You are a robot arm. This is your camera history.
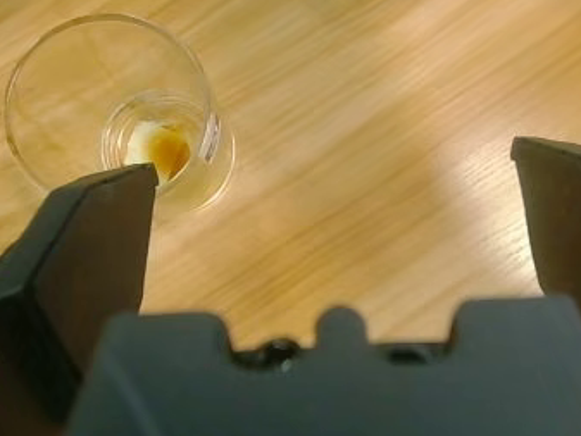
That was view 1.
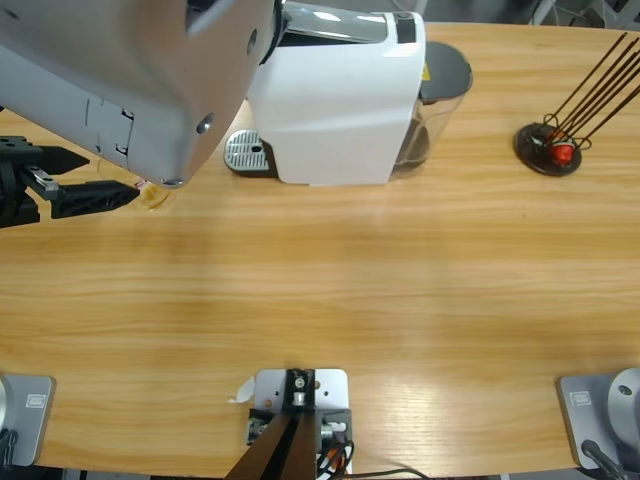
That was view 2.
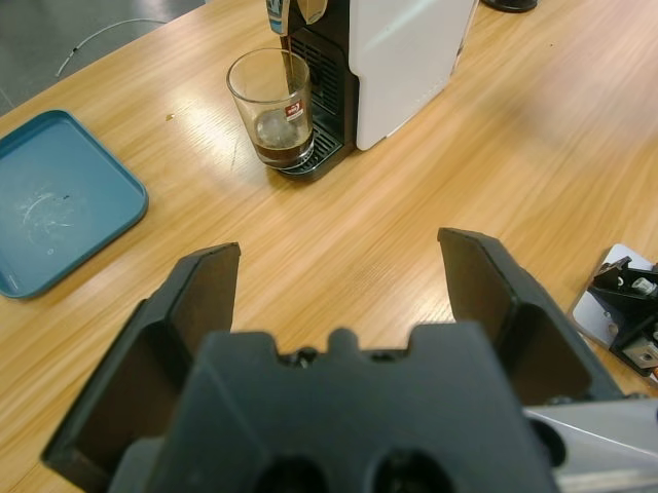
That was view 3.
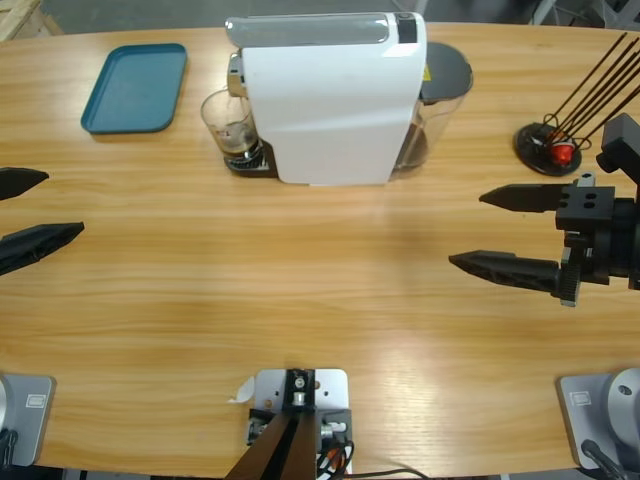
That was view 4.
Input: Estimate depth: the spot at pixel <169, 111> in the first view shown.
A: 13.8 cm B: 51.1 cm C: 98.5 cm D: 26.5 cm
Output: D
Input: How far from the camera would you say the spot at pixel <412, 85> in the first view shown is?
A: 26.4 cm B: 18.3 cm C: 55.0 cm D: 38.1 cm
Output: A
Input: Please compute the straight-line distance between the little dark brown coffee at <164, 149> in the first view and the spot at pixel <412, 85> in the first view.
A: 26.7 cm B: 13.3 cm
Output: B
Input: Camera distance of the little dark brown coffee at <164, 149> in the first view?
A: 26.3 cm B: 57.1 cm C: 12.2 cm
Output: A
